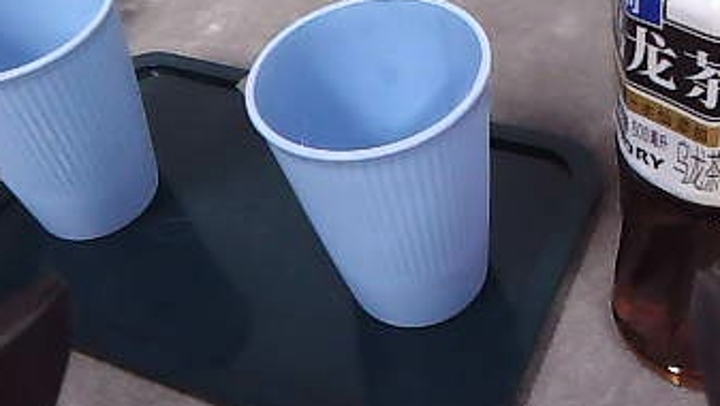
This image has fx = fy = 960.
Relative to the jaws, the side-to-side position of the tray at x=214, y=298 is 6.7 cm left.
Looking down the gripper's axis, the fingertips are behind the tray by 22.6 cm.
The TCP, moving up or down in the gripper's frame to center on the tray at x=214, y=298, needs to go 15.2 cm down.
